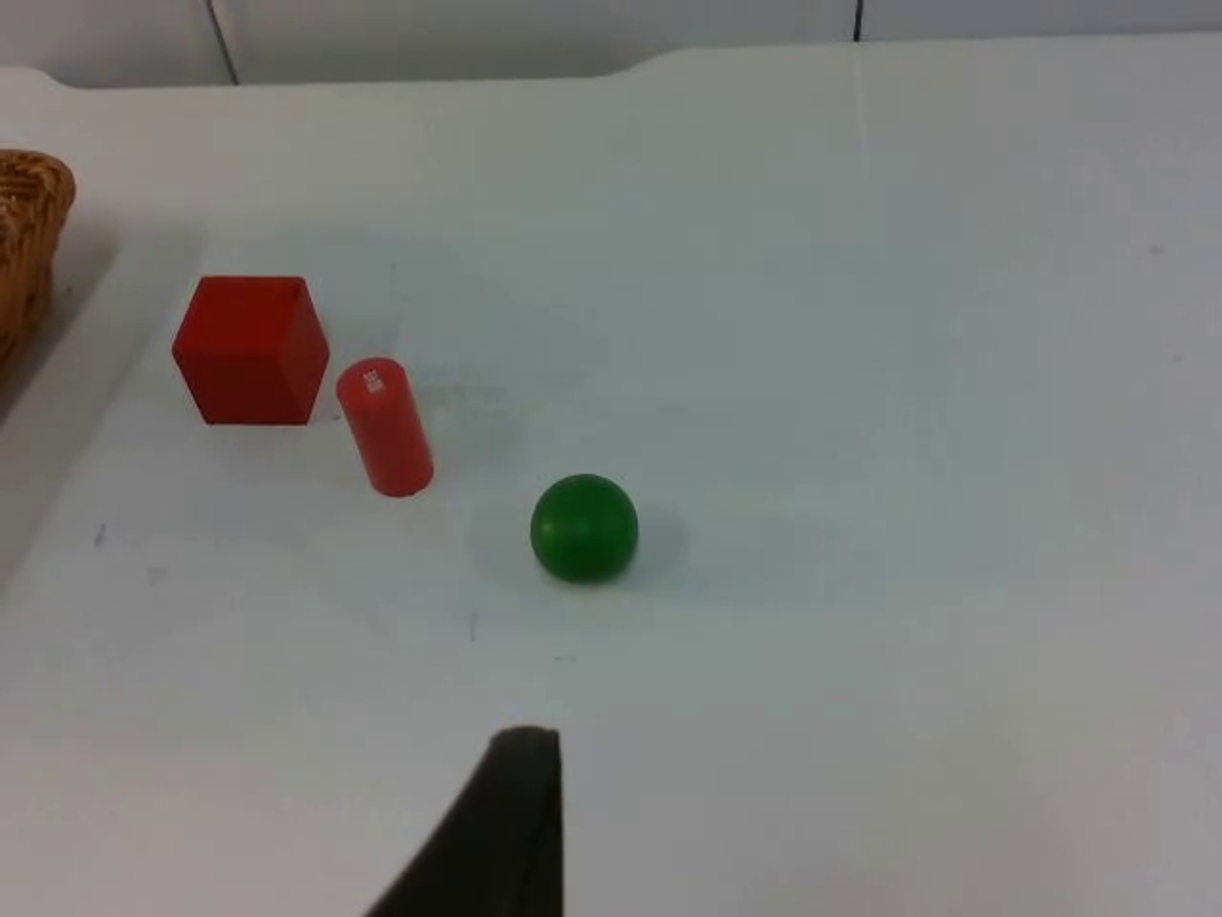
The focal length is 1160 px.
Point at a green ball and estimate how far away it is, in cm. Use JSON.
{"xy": [583, 524], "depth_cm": 45.3}
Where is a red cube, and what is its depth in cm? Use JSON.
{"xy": [252, 352], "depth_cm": 50.5}
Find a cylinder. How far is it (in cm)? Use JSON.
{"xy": [375, 390], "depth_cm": 46.9}
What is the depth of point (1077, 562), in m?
0.467
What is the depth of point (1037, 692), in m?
0.431
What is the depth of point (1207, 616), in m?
0.447
